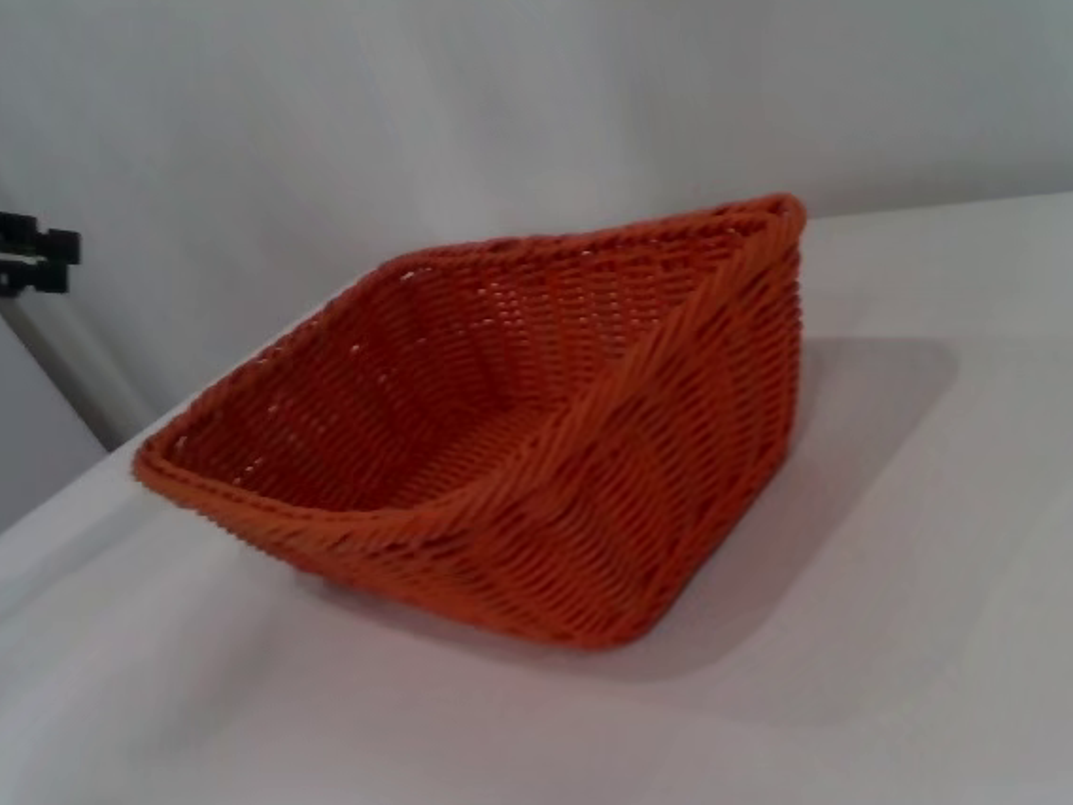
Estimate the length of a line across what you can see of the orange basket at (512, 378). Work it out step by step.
True size ≈ 25.3 cm
Edge pixels: (176, 501), (793, 404)
Size in the image = √((793 − 176)² + (501 − 404)²) = 625 px
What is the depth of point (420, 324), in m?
0.611
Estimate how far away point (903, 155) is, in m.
0.615
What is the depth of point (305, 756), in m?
0.436
